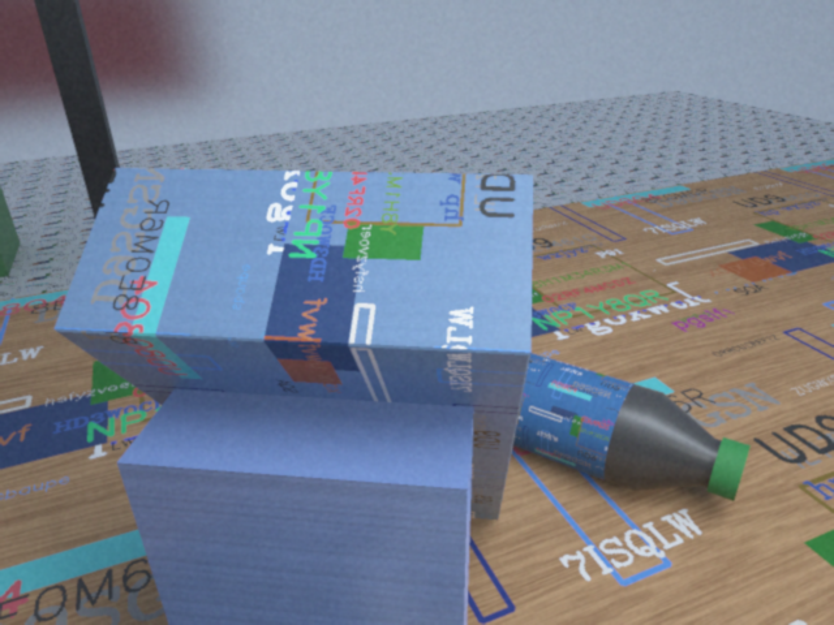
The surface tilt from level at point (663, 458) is 70 deg.
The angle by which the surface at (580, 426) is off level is 60 deg.
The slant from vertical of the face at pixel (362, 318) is 55 deg.
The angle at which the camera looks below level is 29 deg.
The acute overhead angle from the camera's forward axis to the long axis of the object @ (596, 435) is 57 deg.
